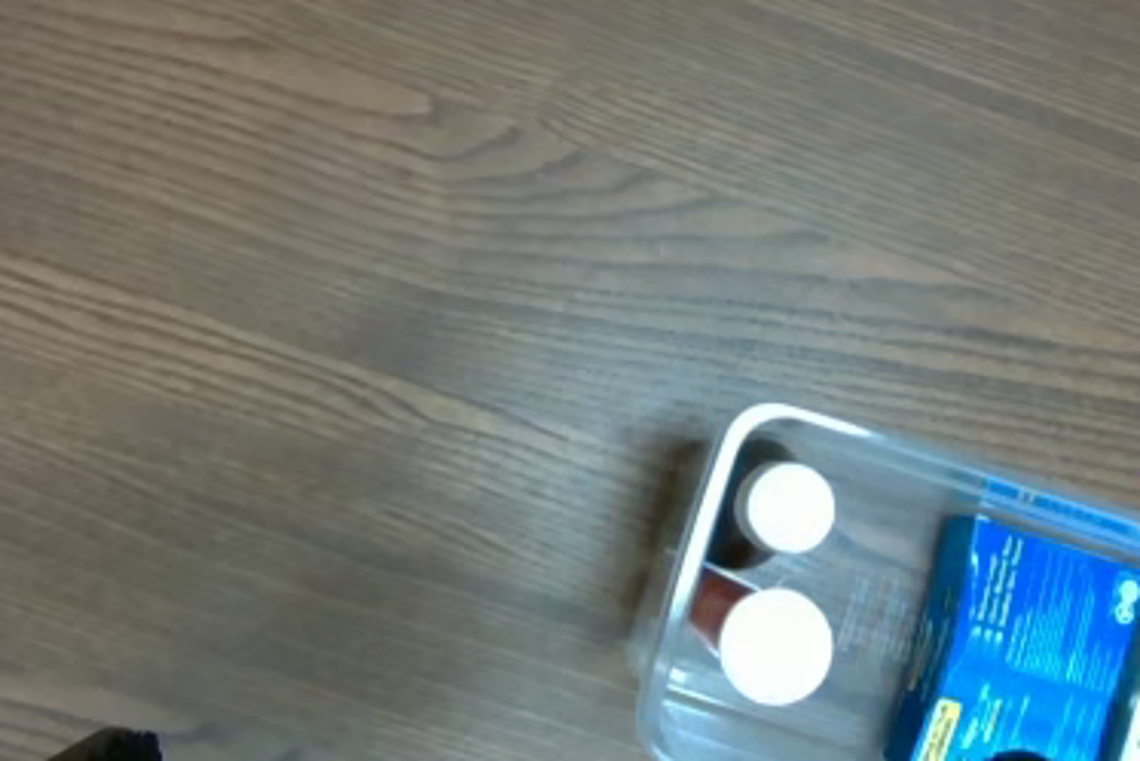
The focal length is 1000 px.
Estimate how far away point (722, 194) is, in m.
0.444
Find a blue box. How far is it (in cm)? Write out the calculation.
Location: (1034, 606)
Endpoints: (918, 640), (1119, 694)
Apparent size = √((1119 - 918)² + (694 - 640)²) = 208 px
Physical size ≈ 8.4 cm
Distance = focal length × physical size / apparent size = 1000 × 8.4 / 208 = 40.4 cm
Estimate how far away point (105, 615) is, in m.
0.410
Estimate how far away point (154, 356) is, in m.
0.416
